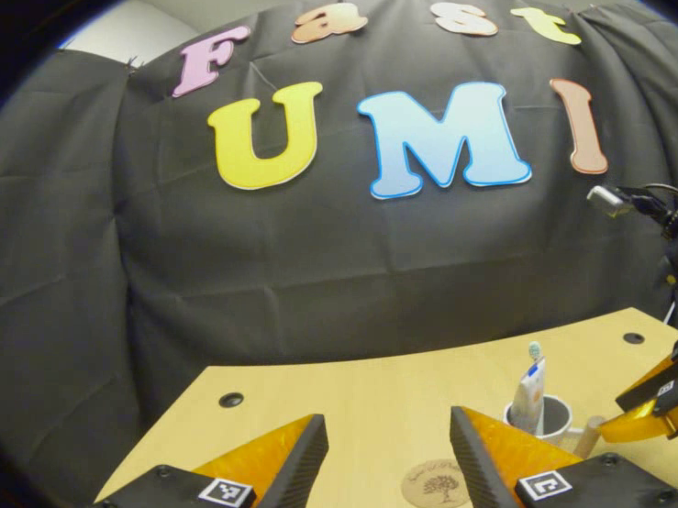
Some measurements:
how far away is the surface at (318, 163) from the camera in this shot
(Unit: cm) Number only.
76

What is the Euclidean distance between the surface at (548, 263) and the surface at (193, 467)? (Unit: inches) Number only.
38

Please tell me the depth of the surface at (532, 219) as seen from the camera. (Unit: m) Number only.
0.66

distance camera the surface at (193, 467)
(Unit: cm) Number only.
31

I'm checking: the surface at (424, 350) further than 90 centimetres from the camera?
nope

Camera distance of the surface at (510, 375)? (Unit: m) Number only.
0.46

